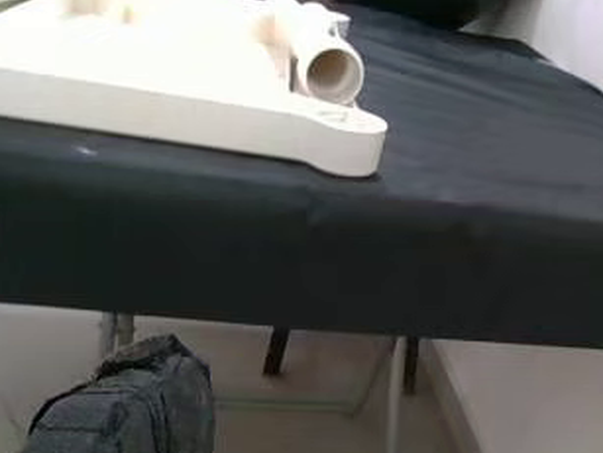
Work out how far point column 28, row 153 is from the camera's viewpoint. 53.4 centimeters.
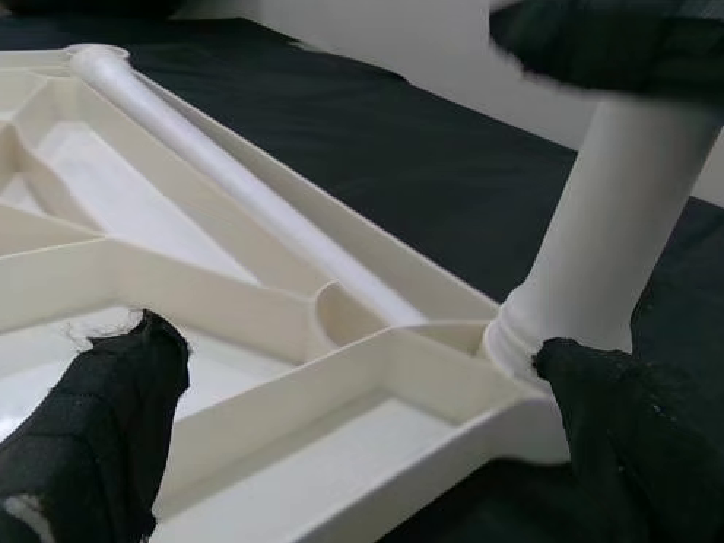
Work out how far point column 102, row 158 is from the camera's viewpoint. 36.3 centimeters.
